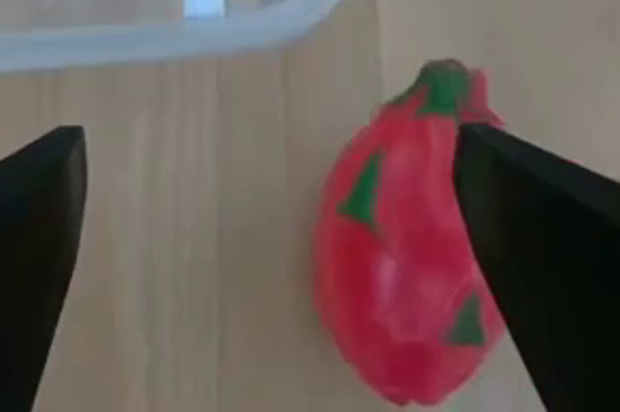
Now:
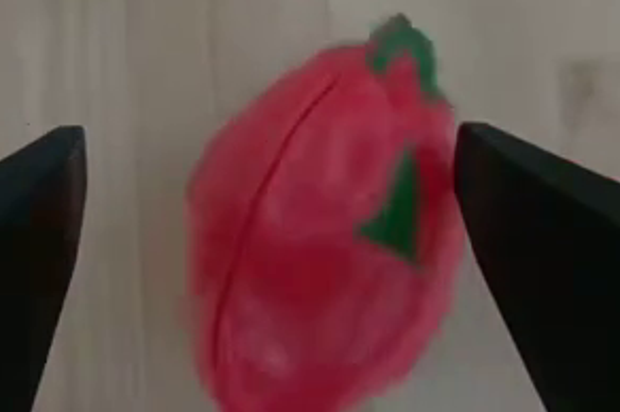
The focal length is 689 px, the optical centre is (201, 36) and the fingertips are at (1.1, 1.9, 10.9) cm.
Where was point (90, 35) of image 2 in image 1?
[188, 127]
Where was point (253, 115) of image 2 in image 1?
[322, 187]
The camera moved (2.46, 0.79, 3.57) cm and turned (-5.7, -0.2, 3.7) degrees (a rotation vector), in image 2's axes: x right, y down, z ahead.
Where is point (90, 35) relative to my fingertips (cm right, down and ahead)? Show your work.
In image 1: (188, 127)
Lens distortion: small
Without the rotation = (188, 127) rotated by (5.7, 0.2, -3.7) degrees = (194, 59)
Parallax in x = 194 - 90 = 104 px
Pixels from centre = 194 - 201 = -7 px
Depth = (focal length * move right - pixels from centre * move ahead) / parallax = (689 * 2.46 - (-7) * 3.57) / 104 = (1694.94 - (-24.99)) / 104 = 1719.93 / 104 = 16.5 cm
Right of the camera = (x - centre x) * depth / focal length = (90 - 201) * 16.5 / 689 = -2.7 cm
Down from the camera = (y - centre y) * depth / focal length = (35 - 36) * 16.5 / 689 = 0.0 cm
From the fingertips = (right, down, depth) - fingertips = (-2.7, 0.0, 16.5) - (1.1, 1.9, 10.9) = (-3.8, -1.9, 5.6) cm
If I closed now, would that point be between the fingertips? no
